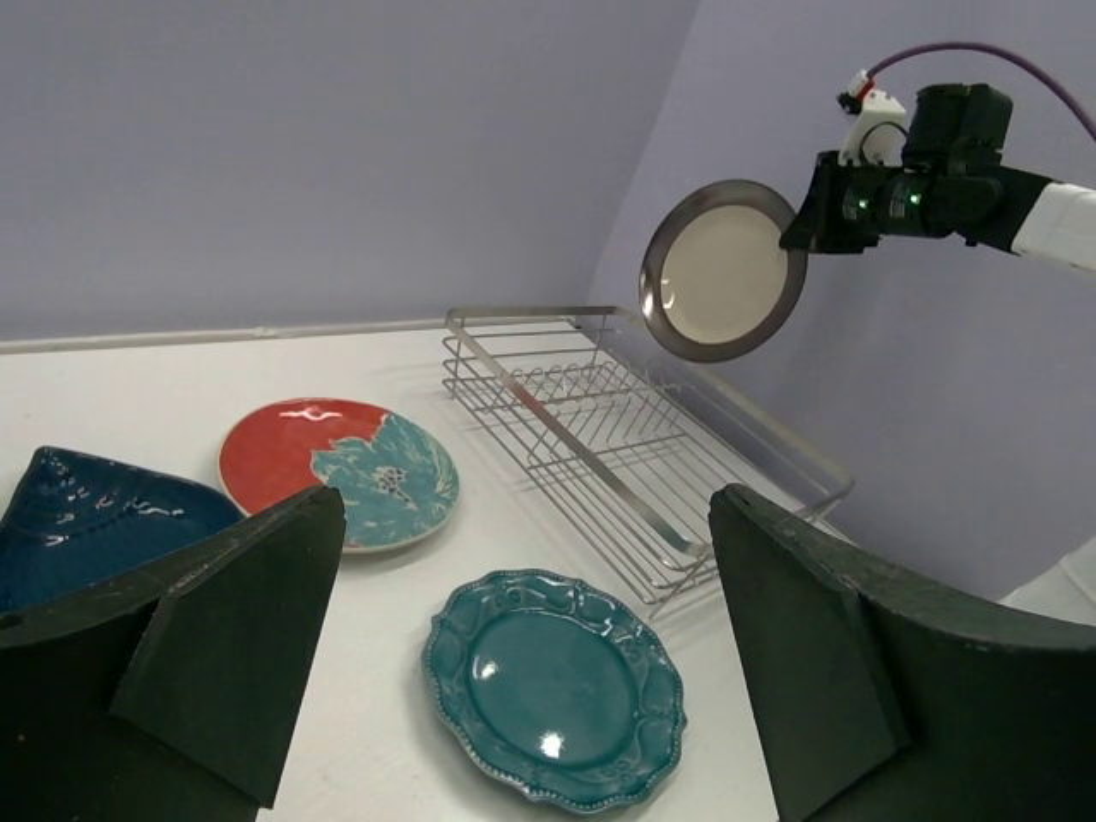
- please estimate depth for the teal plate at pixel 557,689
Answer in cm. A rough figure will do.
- 50 centimetres
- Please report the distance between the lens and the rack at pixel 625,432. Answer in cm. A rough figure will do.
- 88 centimetres
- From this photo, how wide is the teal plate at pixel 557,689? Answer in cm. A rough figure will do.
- 20 centimetres
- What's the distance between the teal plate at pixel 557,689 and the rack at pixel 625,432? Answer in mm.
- 430 millimetres
